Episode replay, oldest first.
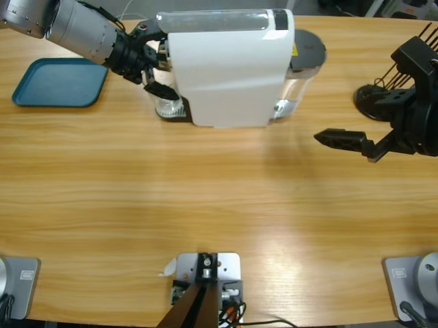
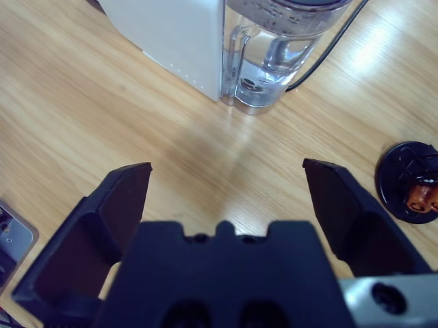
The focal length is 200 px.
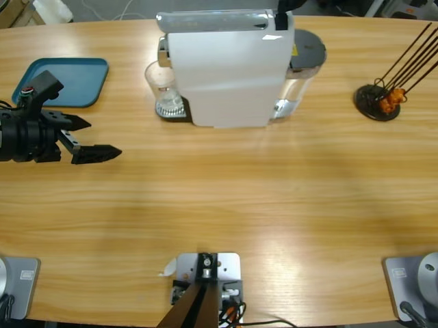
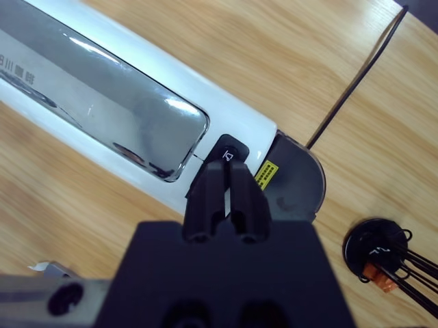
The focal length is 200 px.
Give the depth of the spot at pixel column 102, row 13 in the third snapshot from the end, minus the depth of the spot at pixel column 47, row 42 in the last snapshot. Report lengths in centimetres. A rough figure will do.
16 cm
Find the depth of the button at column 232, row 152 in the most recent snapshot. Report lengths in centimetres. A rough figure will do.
13 cm
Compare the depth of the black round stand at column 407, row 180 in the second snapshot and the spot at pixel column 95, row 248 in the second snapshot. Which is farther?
The black round stand at column 407, row 180 in the second snapshot
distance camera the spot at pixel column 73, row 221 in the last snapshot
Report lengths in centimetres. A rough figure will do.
36 cm
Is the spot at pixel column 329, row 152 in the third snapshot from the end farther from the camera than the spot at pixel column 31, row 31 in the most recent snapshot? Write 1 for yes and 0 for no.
1
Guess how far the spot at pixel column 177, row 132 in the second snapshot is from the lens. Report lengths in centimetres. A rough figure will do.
27 cm
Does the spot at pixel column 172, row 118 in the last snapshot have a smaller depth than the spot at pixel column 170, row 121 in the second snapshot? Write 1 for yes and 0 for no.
1
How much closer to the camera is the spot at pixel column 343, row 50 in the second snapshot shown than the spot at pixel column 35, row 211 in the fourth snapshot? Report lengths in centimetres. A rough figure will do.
7 cm
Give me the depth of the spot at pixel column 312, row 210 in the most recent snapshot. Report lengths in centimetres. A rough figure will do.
18 cm
